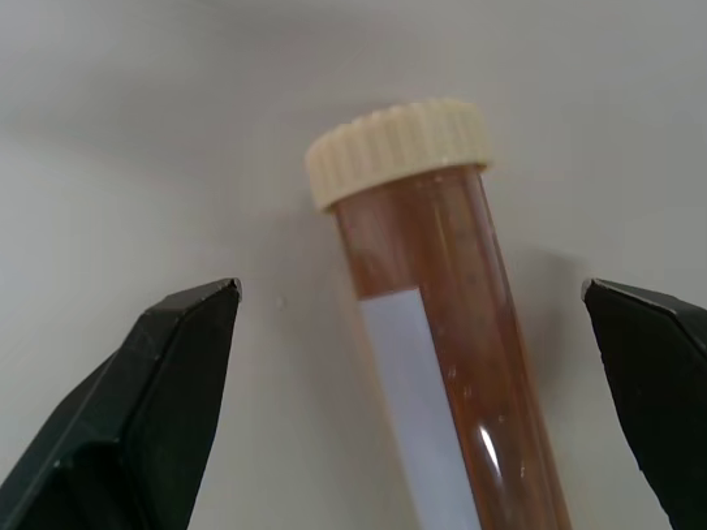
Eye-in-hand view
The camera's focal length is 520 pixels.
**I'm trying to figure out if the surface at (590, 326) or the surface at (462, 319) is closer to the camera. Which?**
It's the surface at (462, 319).

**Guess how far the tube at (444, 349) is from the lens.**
It's about 8.8 cm away.

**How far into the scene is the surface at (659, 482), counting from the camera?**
Its depth is about 7.7 cm.

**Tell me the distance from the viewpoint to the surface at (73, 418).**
Roughly 6.2 cm.

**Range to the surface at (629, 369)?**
Estimated at 8.6 cm.

